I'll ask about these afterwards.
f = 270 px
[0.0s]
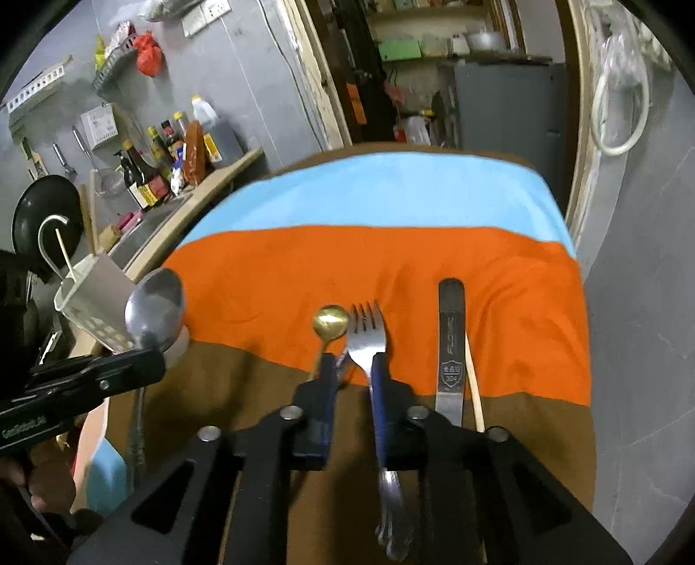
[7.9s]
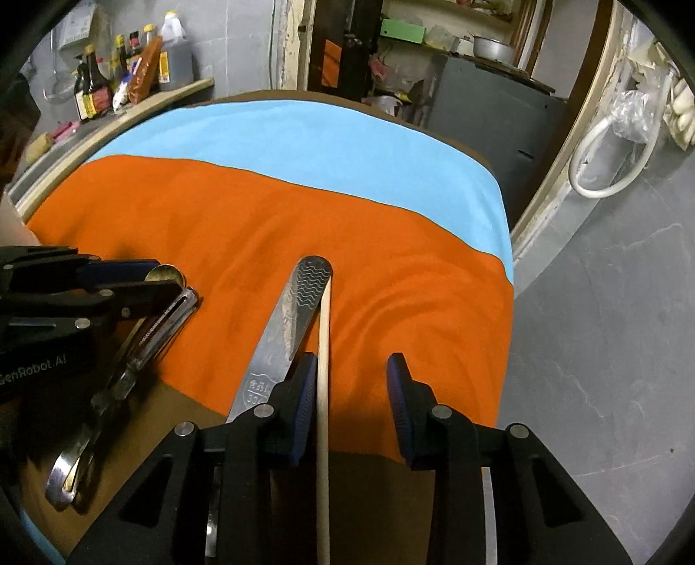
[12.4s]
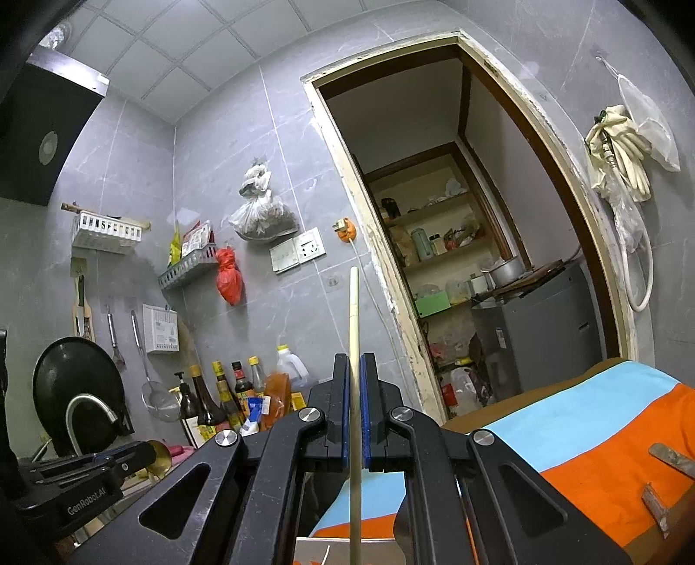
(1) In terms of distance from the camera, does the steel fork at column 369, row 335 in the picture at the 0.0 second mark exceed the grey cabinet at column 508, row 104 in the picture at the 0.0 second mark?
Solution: No
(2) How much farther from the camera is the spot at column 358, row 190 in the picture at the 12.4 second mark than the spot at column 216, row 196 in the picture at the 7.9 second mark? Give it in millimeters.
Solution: 586mm
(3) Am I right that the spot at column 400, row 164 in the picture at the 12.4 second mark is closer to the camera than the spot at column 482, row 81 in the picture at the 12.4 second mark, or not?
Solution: No
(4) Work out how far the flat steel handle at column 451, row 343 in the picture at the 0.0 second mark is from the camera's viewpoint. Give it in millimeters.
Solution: 163mm
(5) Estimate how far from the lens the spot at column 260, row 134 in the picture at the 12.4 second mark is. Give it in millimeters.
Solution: 856mm
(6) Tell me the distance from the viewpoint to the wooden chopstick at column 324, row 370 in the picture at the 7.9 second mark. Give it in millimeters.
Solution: 113mm
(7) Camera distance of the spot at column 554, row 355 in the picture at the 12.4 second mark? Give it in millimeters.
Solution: 860mm
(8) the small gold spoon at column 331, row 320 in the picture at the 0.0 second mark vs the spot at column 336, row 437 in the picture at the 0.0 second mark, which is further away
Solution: The small gold spoon at column 331, row 320 in the picture at the 0.0 second mark
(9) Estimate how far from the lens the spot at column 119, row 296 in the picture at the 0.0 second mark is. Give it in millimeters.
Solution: 164mm
